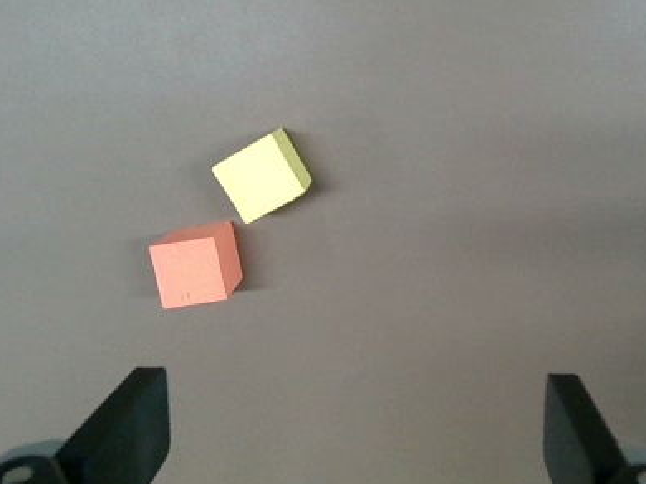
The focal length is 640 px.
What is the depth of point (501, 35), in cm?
60.5
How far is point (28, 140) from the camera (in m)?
0.614
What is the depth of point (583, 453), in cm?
11.8
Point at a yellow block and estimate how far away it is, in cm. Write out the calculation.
Location: (265, 174)
Edge pixels: (228, 196), (299, 156)
Size in pixels = √((299 − 228)² + (196 − 156)²) = 81 px
Physical size ≈ 7.1 cm
Distance = focal length × physical size / size in pixels = 640 × 7.1 / 81 = 56.1 cm
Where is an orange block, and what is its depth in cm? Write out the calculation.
Location: (196, 261)
Edge pixels: (154, 275), (238, 257)
Size in pixels = √((238 − 154)² + (275 − 257)²) = 86 px
Physical size ≈ 7.8 cm
Distance = focal length × physical size / size in pixels = 640 × 7.8 / 86 = 58.0 cm
